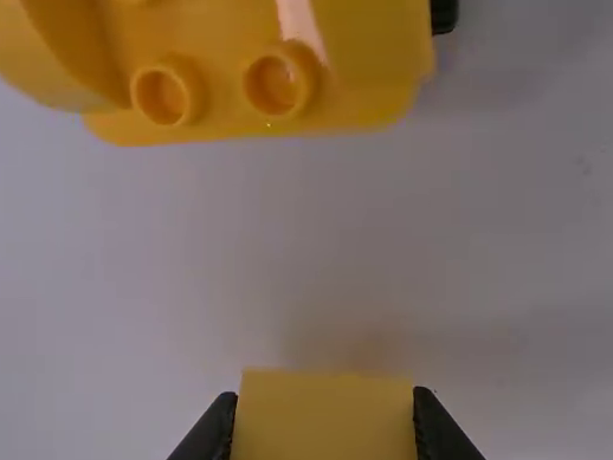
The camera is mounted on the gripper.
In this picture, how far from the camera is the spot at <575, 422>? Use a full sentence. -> The spot at <575, 422> is at a depth of 10.3 centimeters.
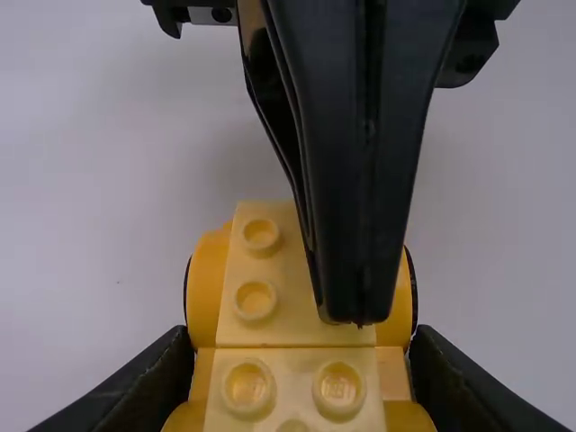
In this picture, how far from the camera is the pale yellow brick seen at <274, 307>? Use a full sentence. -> The pale yellow brick seen at <274, 307> is at a depth of 7.1 centimeters.
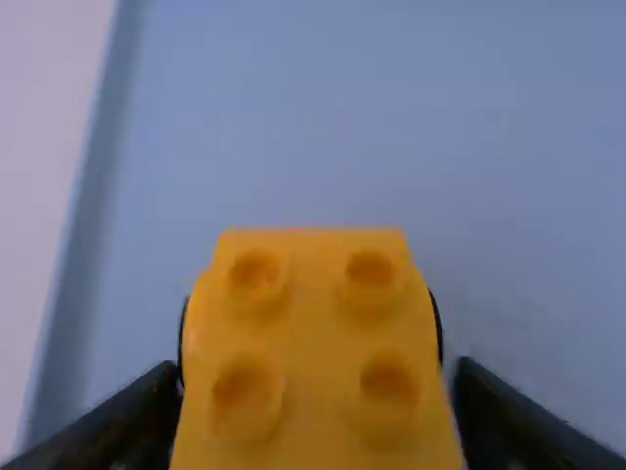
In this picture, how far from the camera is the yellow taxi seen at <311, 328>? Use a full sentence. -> The yellow taxi seen at <311, 328> is at a depth of 7.3 centimeters.
